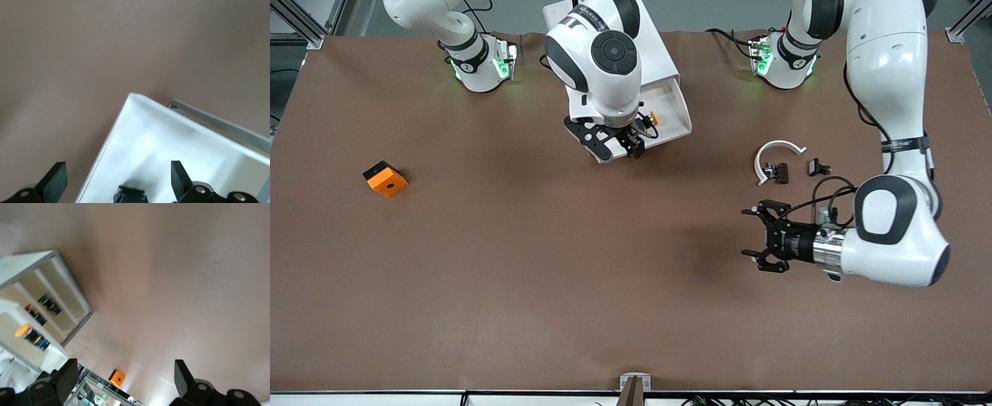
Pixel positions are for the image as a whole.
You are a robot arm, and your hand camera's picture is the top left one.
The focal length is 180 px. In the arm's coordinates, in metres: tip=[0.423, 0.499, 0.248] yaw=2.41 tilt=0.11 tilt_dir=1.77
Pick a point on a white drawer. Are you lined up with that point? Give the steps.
White drawer: at (166, 145)
Spot straight below the gripper: (118, 149)
Gap right in the picture ≈ 0.056 m
Gap up in the picture ≈ -0.003 m
Picture right, in the arm's axes = (cos(yaw), sin(yaw)) = (cos(2.41), sin(2.41)) = (-0.744, 0.668)
Picture up, in the arm's axes = (-sin(yaw), cos(yaw)) = (-0.668, -0.744)
Move = gap right × picture right + gap up × picture up = 0.056 × (-0.744, 0.668) + (-0.003) × (-0.668, -0.744) = (-0.040, 0.040) m
Target = tip + move = (0.423, 0.499) + (-0.040, 0.040) = (0.383, 0.539) m
Distance to move = √((-0.040)² + 0.040²) = 0.057 m
Lined up (within 0.02 m)? 0.057 ≥ 0.02, so no
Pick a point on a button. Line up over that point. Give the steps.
Button: at (131, 201)
Spot straight below the gripper: (118, 149)
Gap right in the picture ≈ 0.014 m
Gap up in the picture ≈ -0.059 m
Picture right, in the arm's axes = (cos(yaw), sin(yaw)) = (cos(2.41), sin(2.41)) = (-0.744, 0.668)
Picture up, in the arm's axes = (-sin(yaw), cos(yaw)) = (-0.668, -0.744)
Move = gap right × picture right + gap up × picture up = 0.014 × (-0.744, 0.668) + (-0.059) × (-0.668, -0.744) = (0.029, 0.053) m
Target = tip + move = (0.423, 0.499) + (0.029, 0.053) = (0.452, 0.552) m
Distance to move = √(0.029² + 0.053²) = 0.060 m
Lined up before moving (within 0.02 m)? 0.060 ≥ 0.02, so no
